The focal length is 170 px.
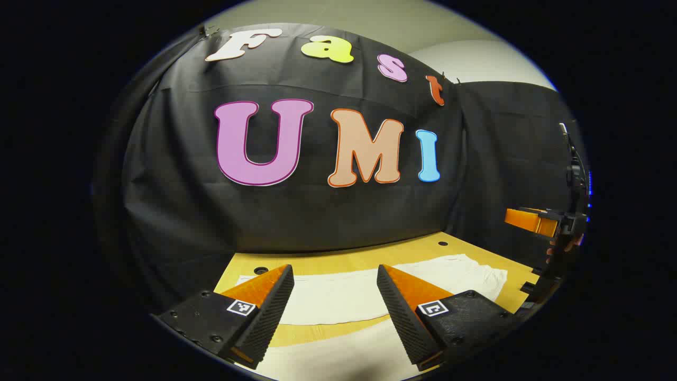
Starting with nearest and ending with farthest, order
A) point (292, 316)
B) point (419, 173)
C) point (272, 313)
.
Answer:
point (272, 313)
point (292, 316)
point (419, 173)

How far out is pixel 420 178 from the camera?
67.5 cm

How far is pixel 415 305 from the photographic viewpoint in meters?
0.073

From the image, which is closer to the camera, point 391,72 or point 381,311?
point 381,311

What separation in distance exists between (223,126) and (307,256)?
0.578 m

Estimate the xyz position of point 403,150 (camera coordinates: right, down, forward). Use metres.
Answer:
(0.270, -0.203, 0.637)

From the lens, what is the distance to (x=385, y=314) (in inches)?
11.14

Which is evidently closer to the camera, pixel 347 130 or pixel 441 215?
pixel 347 130

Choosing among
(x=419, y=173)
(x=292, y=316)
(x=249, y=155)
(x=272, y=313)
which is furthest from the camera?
(x=419, y=173)

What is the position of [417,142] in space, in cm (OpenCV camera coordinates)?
(34.8, -25.6, 65.2)

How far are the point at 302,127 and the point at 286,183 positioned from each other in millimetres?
210

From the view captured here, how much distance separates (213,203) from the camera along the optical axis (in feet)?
1.446

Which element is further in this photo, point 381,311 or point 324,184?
point 324,184

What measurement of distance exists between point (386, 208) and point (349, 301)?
0.410 meters

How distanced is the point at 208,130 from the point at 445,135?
101.8 cm

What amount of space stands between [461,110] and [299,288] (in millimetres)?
1263

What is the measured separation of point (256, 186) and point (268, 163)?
0.284 feet

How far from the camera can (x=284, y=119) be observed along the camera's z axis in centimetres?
45.7

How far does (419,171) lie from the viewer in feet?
2.197

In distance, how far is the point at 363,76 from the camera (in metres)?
0.534

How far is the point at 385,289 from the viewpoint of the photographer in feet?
0.366

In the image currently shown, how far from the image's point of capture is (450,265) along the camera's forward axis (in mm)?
436

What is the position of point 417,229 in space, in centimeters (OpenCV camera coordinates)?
(36.4, 18.7, 70.4)
